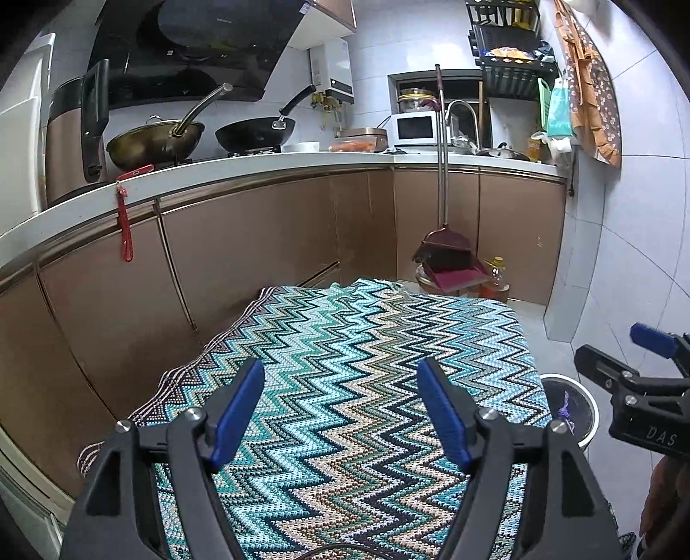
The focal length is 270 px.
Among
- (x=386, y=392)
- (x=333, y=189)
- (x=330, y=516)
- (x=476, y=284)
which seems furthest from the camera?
(x=476, y=284)

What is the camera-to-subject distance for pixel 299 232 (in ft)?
2.439

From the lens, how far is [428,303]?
523mm

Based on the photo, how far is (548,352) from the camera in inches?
36.32

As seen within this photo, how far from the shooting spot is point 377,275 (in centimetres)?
128.8

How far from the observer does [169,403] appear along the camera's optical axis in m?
0.322

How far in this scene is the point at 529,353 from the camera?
13.74 inches

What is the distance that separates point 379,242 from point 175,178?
3.241 ft

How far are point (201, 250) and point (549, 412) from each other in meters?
0.661

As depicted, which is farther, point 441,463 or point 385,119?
point 385,119

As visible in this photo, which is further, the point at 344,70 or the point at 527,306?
the point at 344,70

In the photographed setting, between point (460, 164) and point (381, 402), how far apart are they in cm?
118.1

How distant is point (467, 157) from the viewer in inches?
40.74

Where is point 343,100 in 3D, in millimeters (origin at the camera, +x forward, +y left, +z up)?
(1516, -14, 1335)

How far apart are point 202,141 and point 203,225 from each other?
0.746 meters

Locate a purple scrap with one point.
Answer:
(564, 407)

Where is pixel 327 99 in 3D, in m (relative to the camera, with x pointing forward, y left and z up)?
(1.459, 0.095, 1.290)

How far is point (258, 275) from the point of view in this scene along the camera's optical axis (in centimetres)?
63.7
